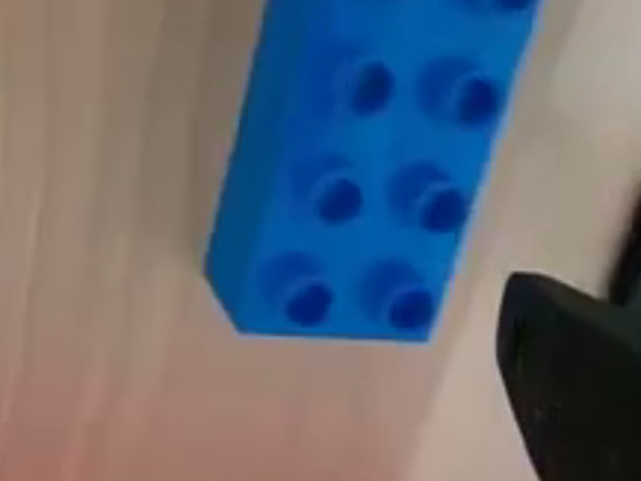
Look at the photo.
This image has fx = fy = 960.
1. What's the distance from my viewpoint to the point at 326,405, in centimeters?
about 17.9 centimetres
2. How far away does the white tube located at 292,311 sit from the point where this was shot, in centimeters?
white tube not visible
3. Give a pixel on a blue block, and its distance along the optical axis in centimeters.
379,110, 12.8 centimetres
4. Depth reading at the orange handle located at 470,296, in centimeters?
not in this picture
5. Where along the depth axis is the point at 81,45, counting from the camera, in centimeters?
about 13.2 centimetres
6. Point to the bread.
bread not visible
